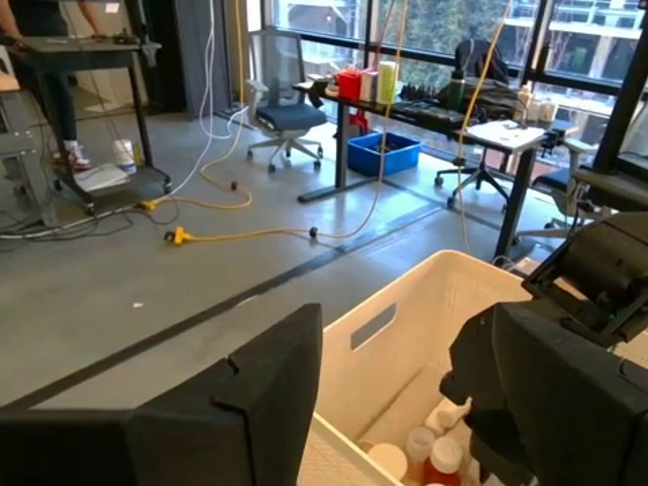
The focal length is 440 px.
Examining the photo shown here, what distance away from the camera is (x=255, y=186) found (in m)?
3.28

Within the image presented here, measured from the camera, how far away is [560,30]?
298.4 centimetres

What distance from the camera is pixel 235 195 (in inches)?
124.27

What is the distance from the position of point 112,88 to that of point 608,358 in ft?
15.14

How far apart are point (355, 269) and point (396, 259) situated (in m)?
0.26

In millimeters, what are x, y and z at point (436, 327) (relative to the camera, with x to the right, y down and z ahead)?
(155, 116, 586)

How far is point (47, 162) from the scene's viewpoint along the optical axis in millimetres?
3025

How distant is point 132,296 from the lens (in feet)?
7.08

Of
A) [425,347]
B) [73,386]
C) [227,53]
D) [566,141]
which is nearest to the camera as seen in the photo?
[425,347]

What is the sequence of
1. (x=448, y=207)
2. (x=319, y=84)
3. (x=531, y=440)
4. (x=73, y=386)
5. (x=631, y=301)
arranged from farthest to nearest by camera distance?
(x=448, y=207) → (x=319, y=84) → (x=73, y=386) → (x=631, y=301) → (x=531, y=440)

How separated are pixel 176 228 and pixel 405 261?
4.443 feet

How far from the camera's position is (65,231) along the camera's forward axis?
263.4 centimetres

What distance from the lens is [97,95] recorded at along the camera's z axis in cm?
411.6

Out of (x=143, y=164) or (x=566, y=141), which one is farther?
(x=143, y=164)

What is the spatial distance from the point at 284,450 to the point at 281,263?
2371 millimetres

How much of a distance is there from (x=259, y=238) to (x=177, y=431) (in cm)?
263.7

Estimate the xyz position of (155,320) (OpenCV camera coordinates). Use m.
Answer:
(-0.744, 0.347, 2.011)

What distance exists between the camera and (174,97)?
4389mm

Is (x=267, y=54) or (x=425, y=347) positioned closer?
(x=425, y=347)

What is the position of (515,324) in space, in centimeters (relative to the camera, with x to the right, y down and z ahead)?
(4.0, 1.7, 8.9)

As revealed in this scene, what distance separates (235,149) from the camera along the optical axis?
3.92 m

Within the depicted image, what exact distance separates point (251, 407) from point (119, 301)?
2272mm

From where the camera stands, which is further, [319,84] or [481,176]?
[481,176]
